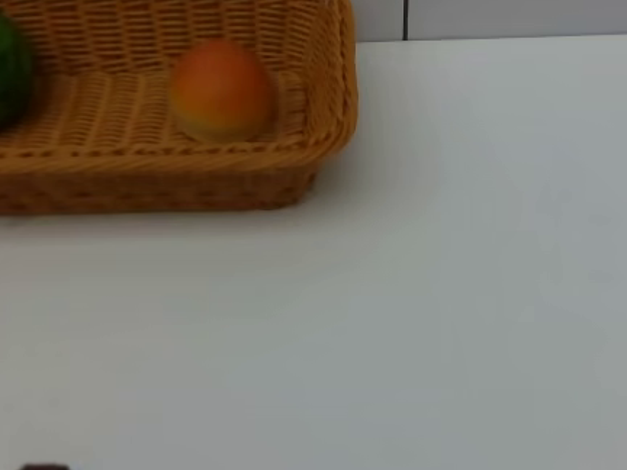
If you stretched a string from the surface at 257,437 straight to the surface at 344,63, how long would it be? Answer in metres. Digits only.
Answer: 0.244
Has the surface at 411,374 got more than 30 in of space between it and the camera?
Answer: no
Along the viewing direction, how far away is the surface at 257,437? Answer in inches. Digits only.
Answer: 16.7
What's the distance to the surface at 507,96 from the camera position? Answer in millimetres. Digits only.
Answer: 622
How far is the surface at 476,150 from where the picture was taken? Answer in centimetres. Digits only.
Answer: 57.9
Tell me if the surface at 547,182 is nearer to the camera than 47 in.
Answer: yes
